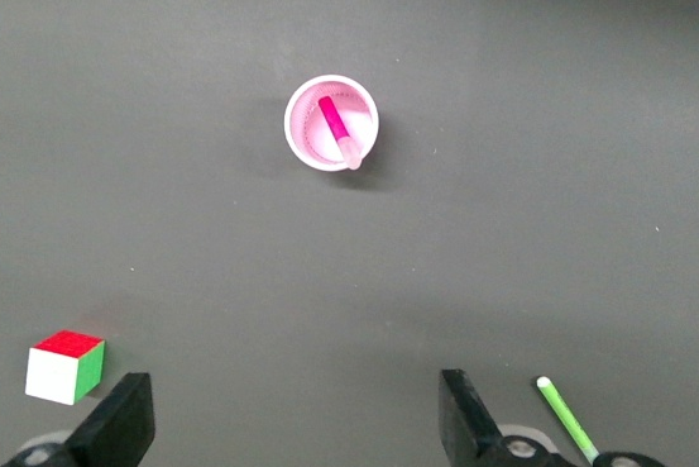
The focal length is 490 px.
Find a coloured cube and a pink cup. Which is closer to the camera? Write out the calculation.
Coloured cube: pixel (65, 365), depth: about 57.7 cm
Pink cup: pixel (343, 86), depth: about 48.8 cm
Compare the depths: 48.8 < 57.7
Closer to the camera: pink cup
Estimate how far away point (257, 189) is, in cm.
58.0
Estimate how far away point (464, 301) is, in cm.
57.2
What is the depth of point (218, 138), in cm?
57.7
